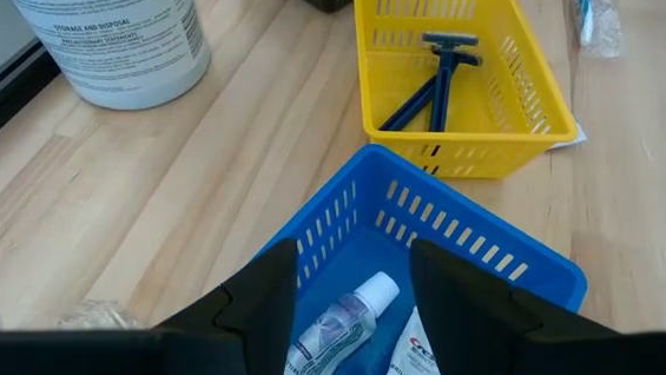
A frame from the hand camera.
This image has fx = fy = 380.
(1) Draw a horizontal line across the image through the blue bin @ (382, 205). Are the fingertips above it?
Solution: No
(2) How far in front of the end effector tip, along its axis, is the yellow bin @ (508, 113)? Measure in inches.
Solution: ~6.4 in
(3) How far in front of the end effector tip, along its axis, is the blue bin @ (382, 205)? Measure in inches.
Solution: ~3.9 in
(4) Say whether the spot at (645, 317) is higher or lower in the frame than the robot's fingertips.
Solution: Lower
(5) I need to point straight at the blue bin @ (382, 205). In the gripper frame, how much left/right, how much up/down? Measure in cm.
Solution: Right: 2.3 cm; down: 2.3 cm
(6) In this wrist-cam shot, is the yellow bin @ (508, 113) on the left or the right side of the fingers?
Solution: Right
